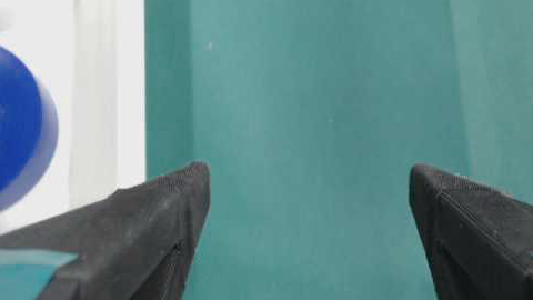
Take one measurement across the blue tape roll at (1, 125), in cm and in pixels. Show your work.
Physical span ≈ 6.7 cm
Edges: (1, 48), (1, 210)
Span in pixels = 210 - 48 = 162 px
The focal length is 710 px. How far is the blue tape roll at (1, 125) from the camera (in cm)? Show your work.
Distance = focal length · physical span / span in pixels = 710 · 6.7 / 162 = 29.4 cm
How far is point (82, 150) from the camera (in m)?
0.301
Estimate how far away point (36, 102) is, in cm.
28.8
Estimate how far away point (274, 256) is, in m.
0.288
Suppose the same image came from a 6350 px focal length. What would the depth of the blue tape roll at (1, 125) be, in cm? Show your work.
Distance = focal length · physical span / span in pixels = 6350 · 6.7 / 162 = 262.6 cm
